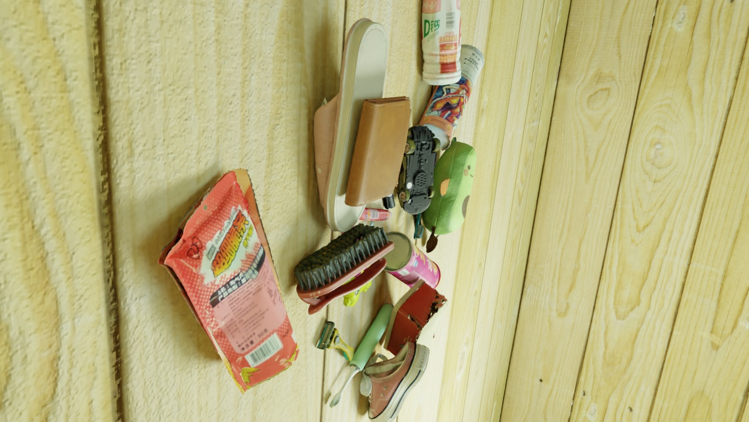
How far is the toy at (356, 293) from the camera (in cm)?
82.8
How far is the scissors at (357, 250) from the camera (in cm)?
80.9
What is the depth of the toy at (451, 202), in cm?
109.1
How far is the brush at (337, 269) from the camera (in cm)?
71.0
